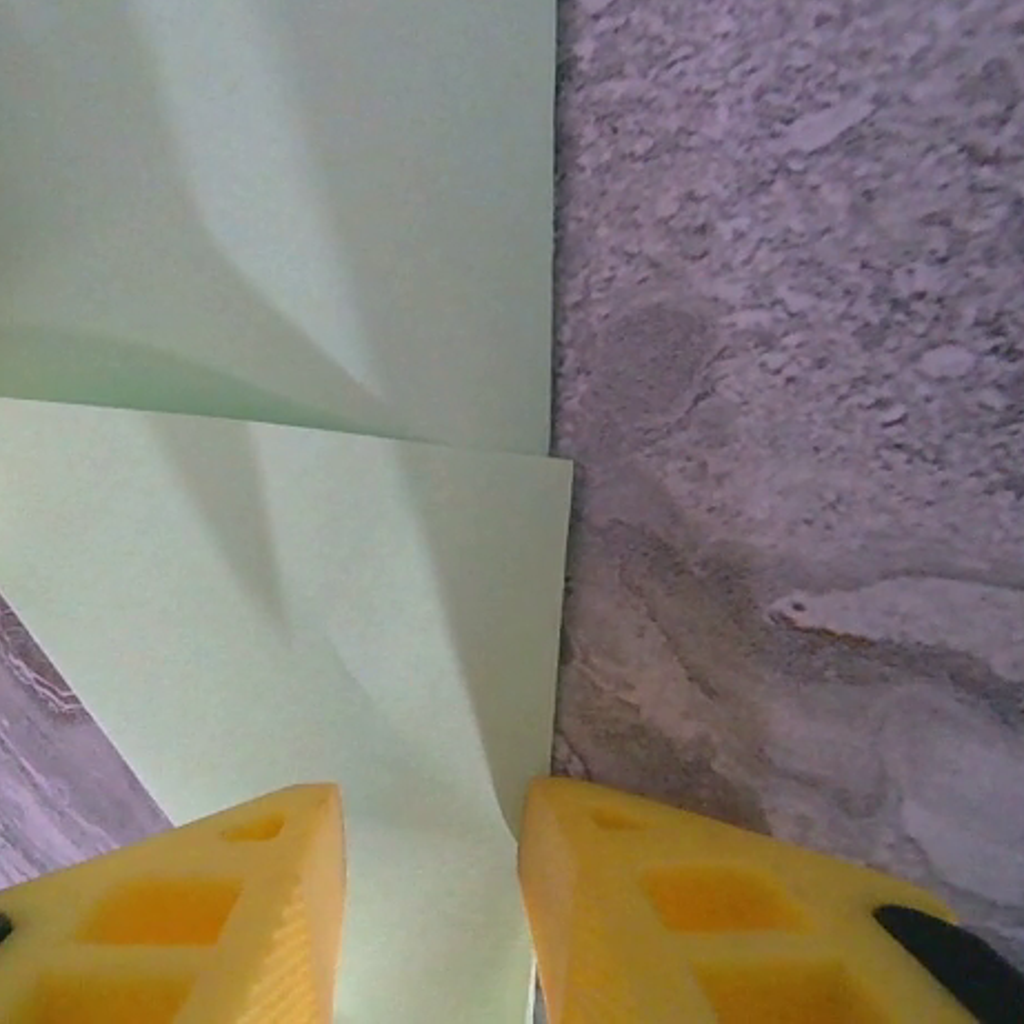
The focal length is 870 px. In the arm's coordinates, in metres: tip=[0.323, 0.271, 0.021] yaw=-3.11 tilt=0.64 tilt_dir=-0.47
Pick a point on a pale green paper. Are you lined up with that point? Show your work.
Pale green paper: pixel (201, 185)
Going straight down, the gripper lands at: (462, 804)
Gap right in the image: about -0.031 m
Gap up in the image: about 0.070 m
Image right, in the arm's axes = (cos(yaw), sin(yaw)) = (cos(-3.11), sin(-3.11)) = (-1.000, -0.032)
Image up, in the arm's axes = (-sin(yaw), cos(yaw)) = (0.032, -1.000)
Move = gap right * image right + gap up * image up = -0.031 * (-1.000, -0.032) + 0.070 * (0.032, -1.000) = (0.033, -0.069) m
Target = tip + move = (0.323, 0.271) + (0.033, -0.069) = (0.356, 0.202) m
Distance to move = sqrt(0.033^2 + (-0.069)^2) = 0.076 m
Lined up (within 0.02 m)? 0.076 >= 0.02, so no
